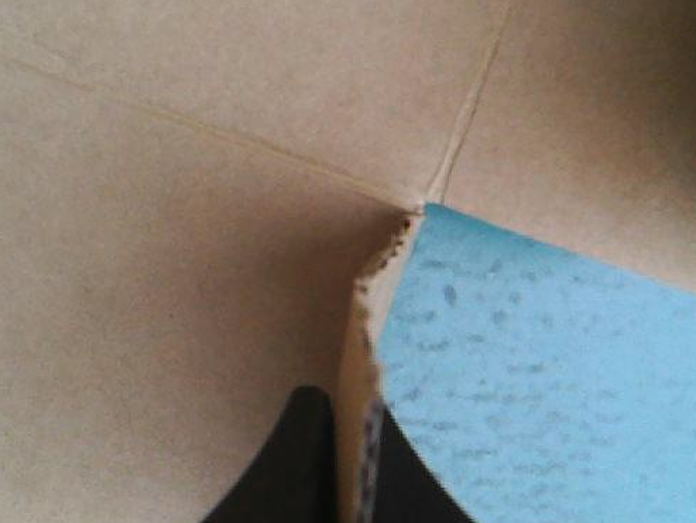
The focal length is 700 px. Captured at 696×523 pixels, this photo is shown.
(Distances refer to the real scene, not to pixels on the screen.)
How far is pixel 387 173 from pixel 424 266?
0.087ft

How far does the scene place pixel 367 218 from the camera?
184mm

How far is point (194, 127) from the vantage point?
0.172 meters

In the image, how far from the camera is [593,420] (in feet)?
0.673

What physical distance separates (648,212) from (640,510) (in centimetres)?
9.0

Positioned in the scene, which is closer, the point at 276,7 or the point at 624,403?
the point at 276,7

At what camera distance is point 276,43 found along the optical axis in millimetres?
173

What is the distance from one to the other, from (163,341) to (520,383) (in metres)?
0.098

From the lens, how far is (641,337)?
0.667 ft

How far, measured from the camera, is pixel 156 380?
177mm

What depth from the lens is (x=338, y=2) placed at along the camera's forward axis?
0.574ft

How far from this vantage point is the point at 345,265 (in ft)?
0.604

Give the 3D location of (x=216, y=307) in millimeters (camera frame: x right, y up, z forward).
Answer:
(-34, -12, 179)

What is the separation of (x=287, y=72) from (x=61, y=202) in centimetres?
6.4

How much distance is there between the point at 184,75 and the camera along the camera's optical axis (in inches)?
6.68

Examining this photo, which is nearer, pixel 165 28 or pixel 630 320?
pixel 165 28

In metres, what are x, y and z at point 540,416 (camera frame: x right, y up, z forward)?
(0.054, -0.044, 0.201)

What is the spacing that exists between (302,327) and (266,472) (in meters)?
0.096

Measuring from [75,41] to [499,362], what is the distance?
0.136 m

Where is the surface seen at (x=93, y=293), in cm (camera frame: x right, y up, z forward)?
(-6.3, -0.8, 17.1)
